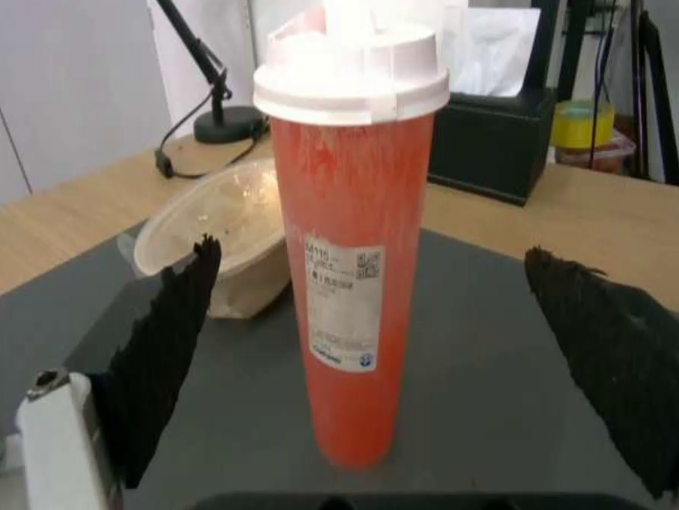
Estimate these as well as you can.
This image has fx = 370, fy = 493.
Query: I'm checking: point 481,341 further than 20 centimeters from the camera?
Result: yes
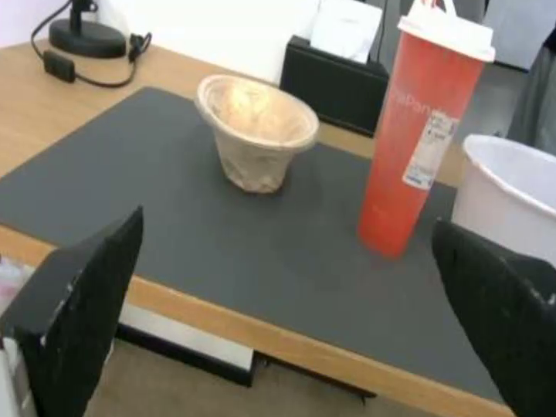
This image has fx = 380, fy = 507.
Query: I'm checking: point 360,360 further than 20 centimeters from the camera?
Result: yes
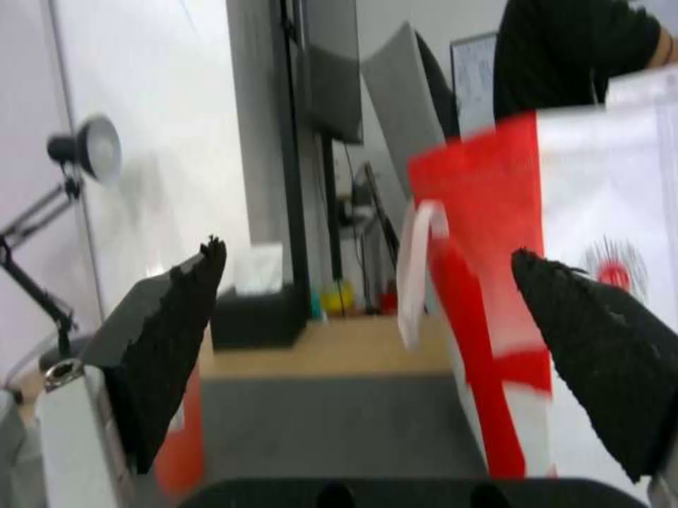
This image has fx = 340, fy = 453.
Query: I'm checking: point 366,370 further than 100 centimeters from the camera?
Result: no
